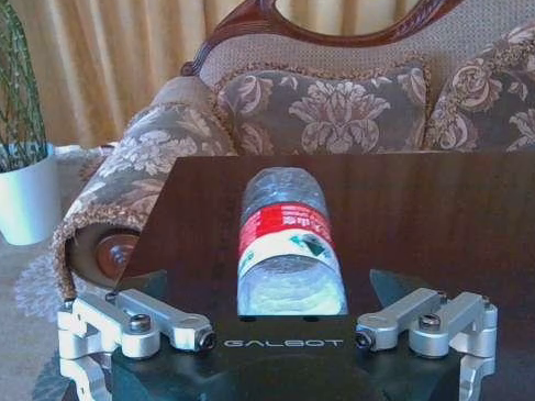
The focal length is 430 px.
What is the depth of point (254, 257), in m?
0.252
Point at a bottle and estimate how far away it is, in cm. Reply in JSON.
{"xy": [288, 265], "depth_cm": 23.9}
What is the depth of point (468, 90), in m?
1.317
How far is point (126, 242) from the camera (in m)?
0.872
